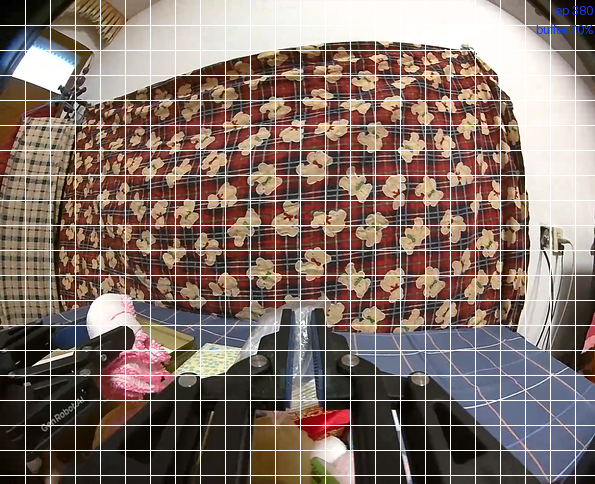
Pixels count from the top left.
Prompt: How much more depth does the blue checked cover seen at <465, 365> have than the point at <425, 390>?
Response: Close to 241 millimetres.

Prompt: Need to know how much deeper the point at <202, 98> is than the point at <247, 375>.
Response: It's 406 millimetres farther away.

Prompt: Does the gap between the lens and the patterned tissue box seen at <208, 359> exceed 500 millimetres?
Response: no

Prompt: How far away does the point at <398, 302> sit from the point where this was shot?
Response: 486 millimetres from the camera.

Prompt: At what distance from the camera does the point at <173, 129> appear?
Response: Its depth is about 515 millimetres.

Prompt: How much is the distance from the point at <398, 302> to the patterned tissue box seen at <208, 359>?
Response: Best guess: 418 millimetres.

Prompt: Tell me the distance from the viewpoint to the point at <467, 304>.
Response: Maybe 454 millimetres.

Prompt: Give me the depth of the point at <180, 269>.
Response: About 520 millimetres from the camera.

